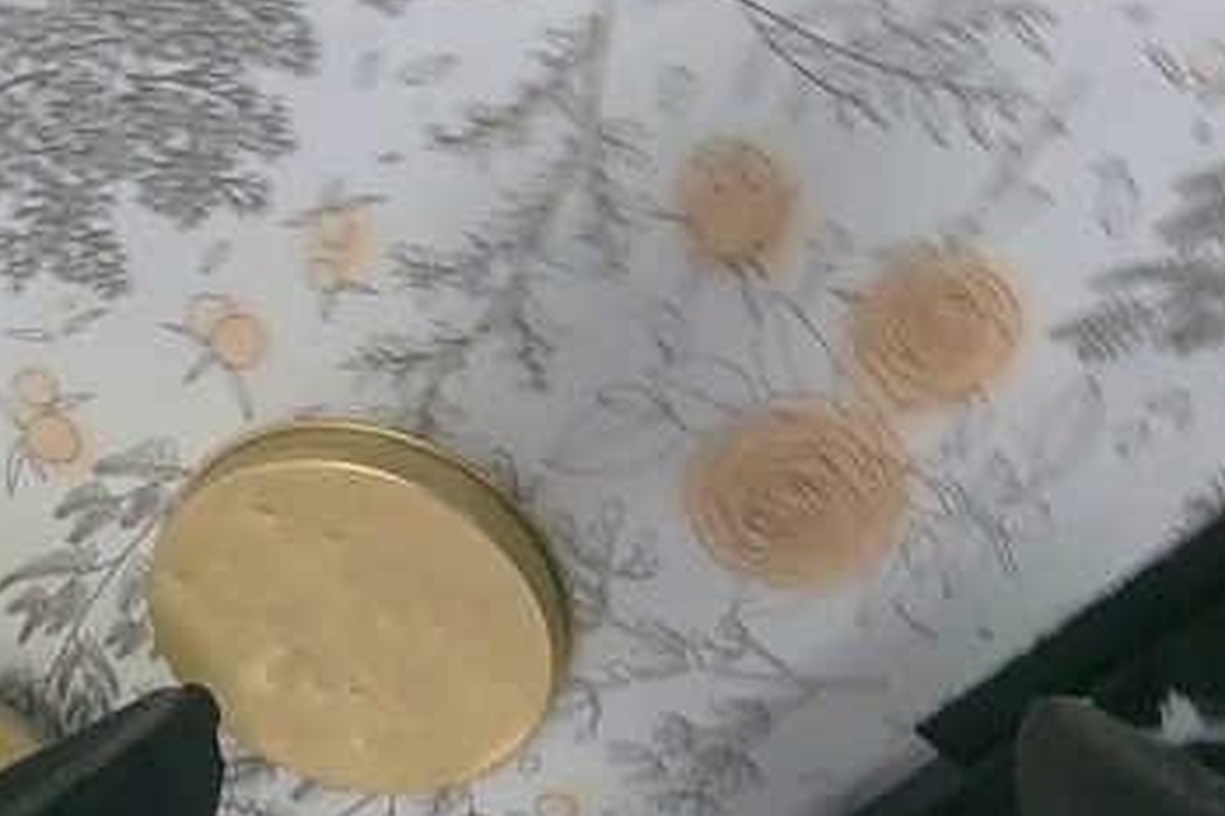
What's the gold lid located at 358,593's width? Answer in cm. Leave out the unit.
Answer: 8.1
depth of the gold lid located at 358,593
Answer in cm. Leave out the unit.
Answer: 26.2
